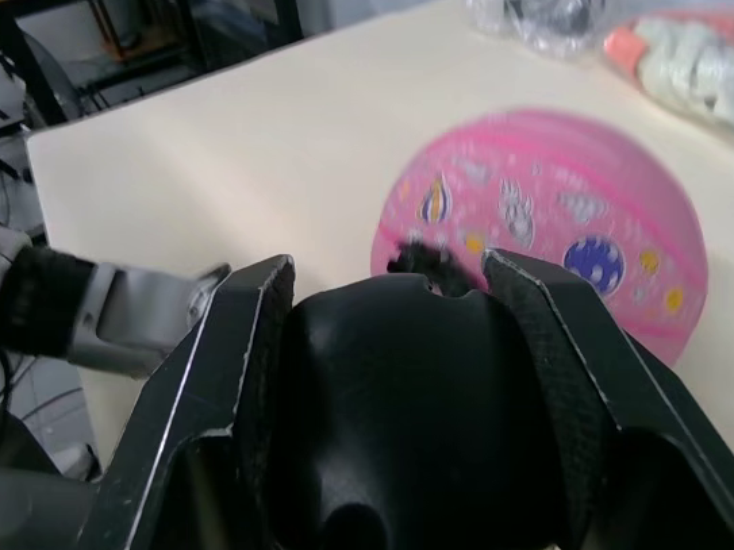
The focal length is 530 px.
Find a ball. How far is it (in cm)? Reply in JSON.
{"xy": [554, 187], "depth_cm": 23.9}
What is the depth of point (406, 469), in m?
0.07
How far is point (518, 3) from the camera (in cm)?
74.0
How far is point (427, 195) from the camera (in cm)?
26.6
